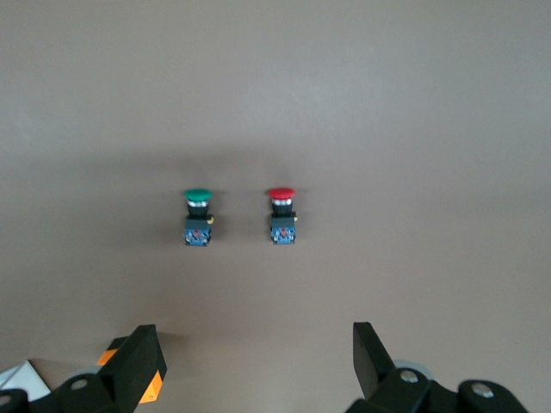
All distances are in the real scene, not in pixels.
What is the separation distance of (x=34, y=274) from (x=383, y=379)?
56.9 cm

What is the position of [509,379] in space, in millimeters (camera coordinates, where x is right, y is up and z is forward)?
(419, -310, 597)

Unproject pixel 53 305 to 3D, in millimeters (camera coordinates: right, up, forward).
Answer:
(-352, -155, 520)

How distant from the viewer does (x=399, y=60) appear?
0.456m

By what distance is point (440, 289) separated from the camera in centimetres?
54.7

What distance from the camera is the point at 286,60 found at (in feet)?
1.474

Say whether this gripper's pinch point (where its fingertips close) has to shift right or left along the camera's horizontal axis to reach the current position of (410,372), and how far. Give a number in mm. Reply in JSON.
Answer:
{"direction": "right", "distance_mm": 53}

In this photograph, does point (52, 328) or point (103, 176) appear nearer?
point (103, 176)

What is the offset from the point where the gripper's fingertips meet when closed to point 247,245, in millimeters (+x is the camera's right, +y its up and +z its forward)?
(-35, 2, 349)

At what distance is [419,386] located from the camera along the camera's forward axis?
99 millimetres

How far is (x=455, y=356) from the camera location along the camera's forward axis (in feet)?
1.906

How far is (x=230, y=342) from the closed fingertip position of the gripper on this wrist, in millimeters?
428

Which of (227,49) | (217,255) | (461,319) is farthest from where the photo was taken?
(461,319)

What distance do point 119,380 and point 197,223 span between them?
0.364m

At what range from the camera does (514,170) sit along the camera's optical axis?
50.3 cm

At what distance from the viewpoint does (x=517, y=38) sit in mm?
455

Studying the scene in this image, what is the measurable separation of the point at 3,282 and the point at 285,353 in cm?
45.6

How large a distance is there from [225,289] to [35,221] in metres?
0.299

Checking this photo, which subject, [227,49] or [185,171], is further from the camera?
[185,171]

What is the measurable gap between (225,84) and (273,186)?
0.511ft

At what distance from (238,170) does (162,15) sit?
0.734 feet

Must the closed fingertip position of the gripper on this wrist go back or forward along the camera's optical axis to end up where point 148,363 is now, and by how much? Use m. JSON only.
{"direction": "back", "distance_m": 0.019}

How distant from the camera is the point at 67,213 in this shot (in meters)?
0.486

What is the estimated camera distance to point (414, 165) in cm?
49.4

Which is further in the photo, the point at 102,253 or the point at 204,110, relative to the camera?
the point at 102,253

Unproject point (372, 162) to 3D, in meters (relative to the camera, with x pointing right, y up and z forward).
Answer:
(0.140, 0.067, 0.490)

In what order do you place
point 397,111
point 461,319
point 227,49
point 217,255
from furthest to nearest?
point 461,319 > point 217,255 > point 397,111 > point 227,49
